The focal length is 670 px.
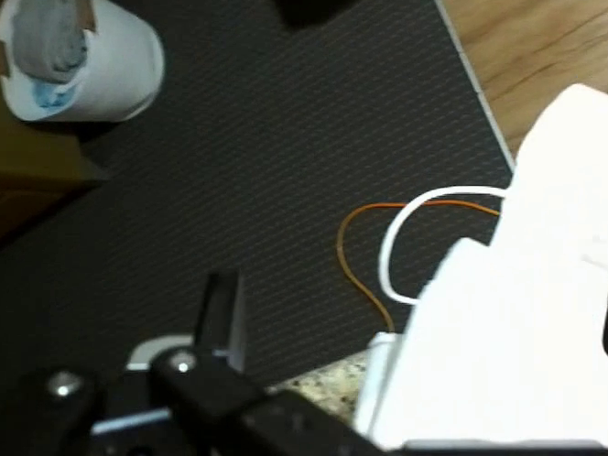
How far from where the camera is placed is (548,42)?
5.308 ft

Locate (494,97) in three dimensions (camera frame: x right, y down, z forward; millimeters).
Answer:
(476, -325, 1676)

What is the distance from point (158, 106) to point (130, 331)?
0.73 m

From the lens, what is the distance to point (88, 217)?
89.66 inches

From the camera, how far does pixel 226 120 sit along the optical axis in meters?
2.02

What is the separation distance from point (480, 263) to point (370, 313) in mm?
1385

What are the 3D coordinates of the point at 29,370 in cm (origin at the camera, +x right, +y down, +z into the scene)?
(-97.7, 50.8, 239.1)

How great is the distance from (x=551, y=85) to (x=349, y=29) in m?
0.56

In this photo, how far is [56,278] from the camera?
2339 mm

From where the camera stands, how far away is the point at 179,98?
2104mm

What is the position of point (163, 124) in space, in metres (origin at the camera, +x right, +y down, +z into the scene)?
(-0.446, -0.330, 2.134)

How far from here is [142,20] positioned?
2.18 meters

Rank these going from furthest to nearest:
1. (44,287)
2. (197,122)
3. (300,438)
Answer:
(44,287), (197,122), (300,438)

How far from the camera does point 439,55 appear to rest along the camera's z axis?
67.79 inches

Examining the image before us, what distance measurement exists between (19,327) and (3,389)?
24.5 centimetres

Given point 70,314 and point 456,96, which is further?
point 70,314

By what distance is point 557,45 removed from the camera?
1.61m

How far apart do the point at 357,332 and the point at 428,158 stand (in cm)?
50.0

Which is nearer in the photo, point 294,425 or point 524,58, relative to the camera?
point 294,425

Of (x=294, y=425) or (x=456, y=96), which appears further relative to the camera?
(x=456, y=96)

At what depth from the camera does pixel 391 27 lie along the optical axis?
1.78 m

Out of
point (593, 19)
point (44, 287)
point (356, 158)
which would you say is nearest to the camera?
point (593, 19)

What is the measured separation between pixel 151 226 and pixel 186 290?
0.804 feet
